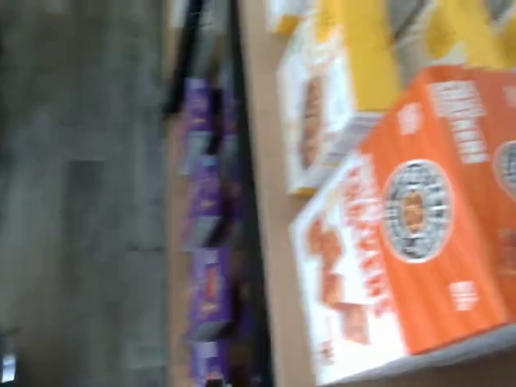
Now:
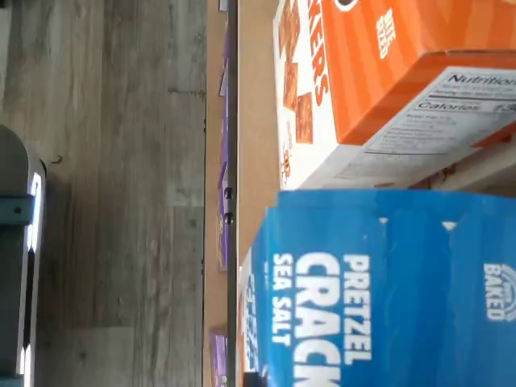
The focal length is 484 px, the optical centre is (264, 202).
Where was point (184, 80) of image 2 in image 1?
[143, 239]
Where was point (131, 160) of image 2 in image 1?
[89, 323]
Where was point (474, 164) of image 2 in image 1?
hidden
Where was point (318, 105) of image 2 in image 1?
[376, 317]
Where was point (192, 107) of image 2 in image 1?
[151, 265]
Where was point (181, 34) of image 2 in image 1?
[139, 197]
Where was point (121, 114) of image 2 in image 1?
[80, 276]
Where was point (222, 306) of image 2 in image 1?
out of view
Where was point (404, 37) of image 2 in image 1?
[484, 303]
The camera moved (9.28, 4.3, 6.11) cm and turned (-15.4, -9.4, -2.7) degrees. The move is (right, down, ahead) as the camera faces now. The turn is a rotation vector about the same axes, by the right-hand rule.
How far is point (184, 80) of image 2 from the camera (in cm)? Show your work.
Same point in image 1: (143, 239)
Lens distortion: small
Without the rotation = (143, 239) rotated by (15.4, 9.4, 2.7) degrees = (225, 104)
Disparity in x = 225 - 184 = 41 px
Pixels from centre = 225 - 264 = -39 px
Depth = (focal length × move right - pixels from centre × move ahead) / disparity = (484 × 9.28 - (-39) × 6.11) / 41 = (4491.52 - (-238.29)) / 41 = 4729.81 / 41 = 115.4 cm
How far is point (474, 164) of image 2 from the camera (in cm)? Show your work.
Same point in image 1: hidden, so can't triangulate
Depth ≈ 30.8 cm
